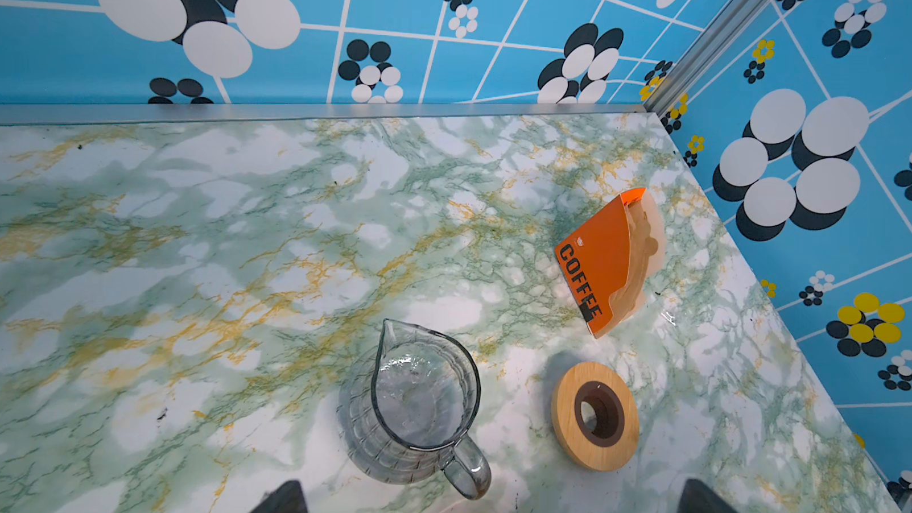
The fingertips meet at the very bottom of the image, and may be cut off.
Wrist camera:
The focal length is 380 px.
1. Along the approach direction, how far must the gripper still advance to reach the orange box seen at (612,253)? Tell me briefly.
Roughly 0.319 m.
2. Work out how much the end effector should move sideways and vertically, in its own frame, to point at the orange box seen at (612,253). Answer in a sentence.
It's 0.137 m right and 0.075 m down in the gripper's frame.
